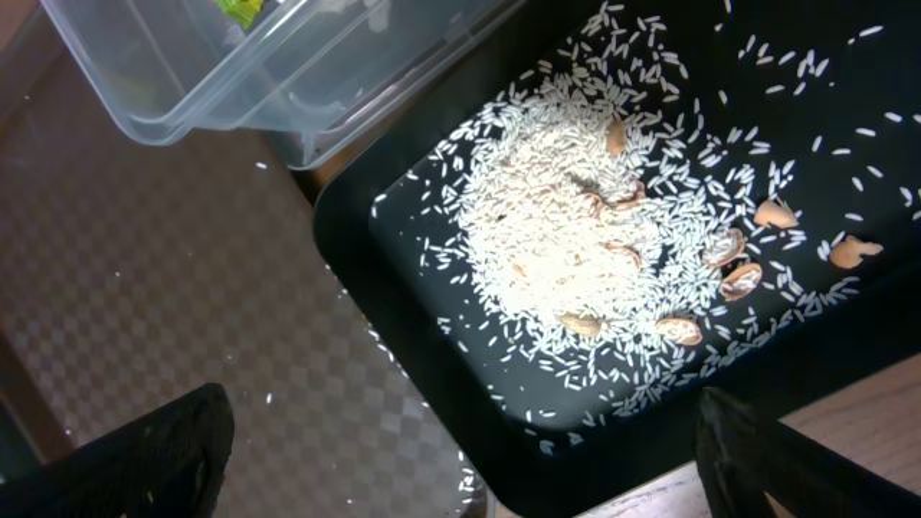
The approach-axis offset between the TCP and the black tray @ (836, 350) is 8 centimeters.
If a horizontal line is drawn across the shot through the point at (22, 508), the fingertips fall above it.
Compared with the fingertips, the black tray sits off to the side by 15 centimeters right.
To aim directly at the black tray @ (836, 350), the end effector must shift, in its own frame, down.
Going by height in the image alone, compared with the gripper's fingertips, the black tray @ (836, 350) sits higher.
